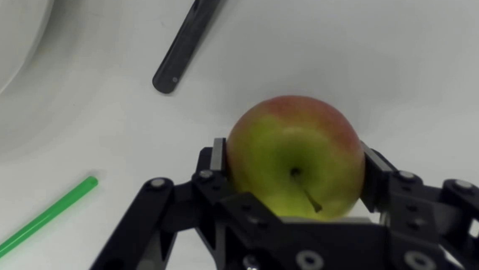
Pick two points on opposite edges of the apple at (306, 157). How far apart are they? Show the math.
Physical span ≈ 6.6 cm
Endpoints: (226, 150), (364, 162)
Span in the image = sqrt((364 - 226)^2 + (162 - 150)^2) = 139 px
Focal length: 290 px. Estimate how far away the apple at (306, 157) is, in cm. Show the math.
Depth = focal length * physical span / span in the image = 290 * 6.6 / 139 = 13.8 cm
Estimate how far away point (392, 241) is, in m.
0.076
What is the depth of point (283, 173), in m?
0.132
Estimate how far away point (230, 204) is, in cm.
9.5
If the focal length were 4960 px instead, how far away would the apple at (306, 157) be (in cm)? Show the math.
Depth = focal length * physical span / span in the image = 4960 * 6.6 / 139 = 235.5 cm
